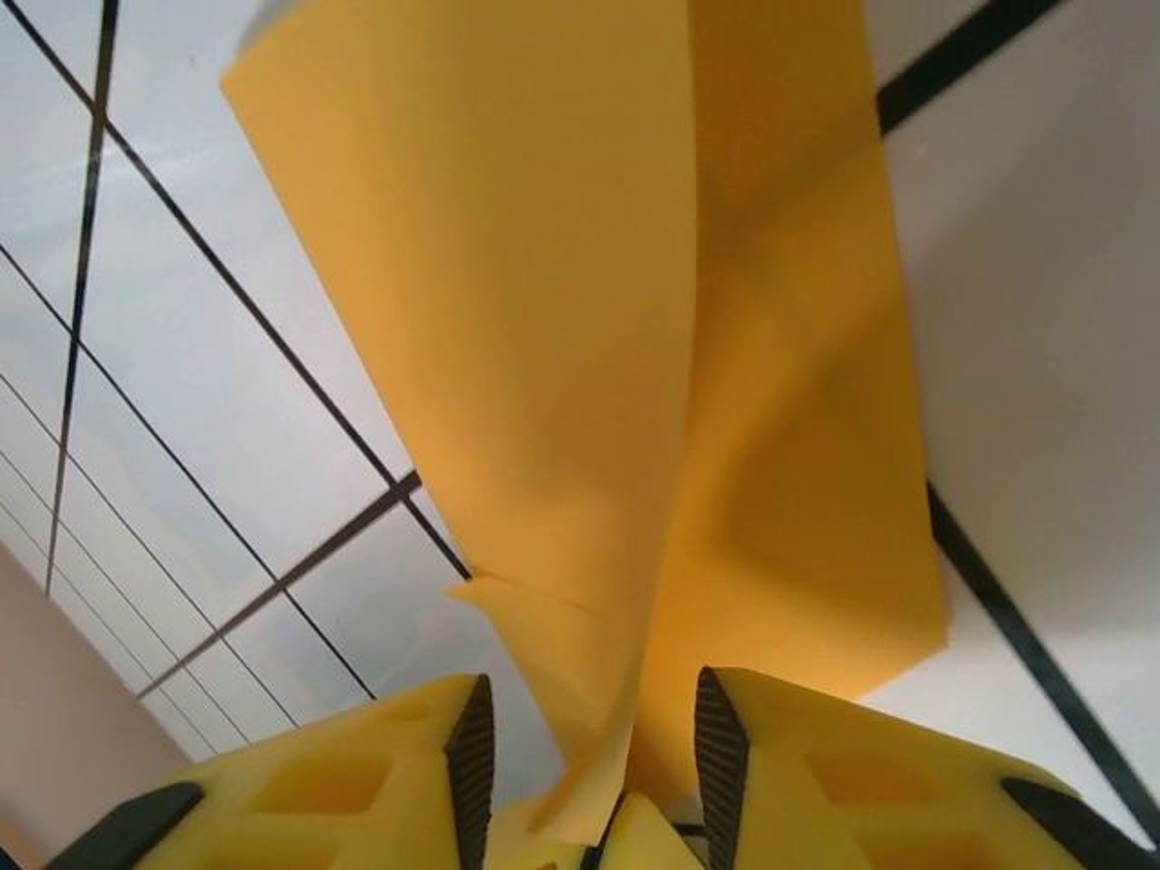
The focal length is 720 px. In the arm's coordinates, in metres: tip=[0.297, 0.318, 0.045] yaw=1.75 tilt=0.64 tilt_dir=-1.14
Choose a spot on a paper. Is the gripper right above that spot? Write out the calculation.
Paper: pixel (655, 412)
Spot straight below the gripper: (702, 571)
Error right in the image ≈ -0.009 m
Error up in the image ≈ 0.027 m
Image right, in the arm's axes = (cos(yaw), sin(yaw)) = (cos(1.75), sin(1.75)) = (-0.178, 0.984)
Image up, in the arm's axes = (-sin(yaw), cos(yaw)) = (-0.984, -0.178)
Move = error right · image right + error up · image up = -0.009 · (-0.178, 0.984) + 0.027 · (-0.984, -0.178) = (-0.025, -0.014) m
New position = tip + move = (0.297, 0.318) + (-0.025, -0.014) = (0.272, 0.304) m
Length of the move = √((-0.025)² + (-0.014)²) = 0.029 m
Lined up (within 0.02 m)? 0.029 ≥ 0.02, so no
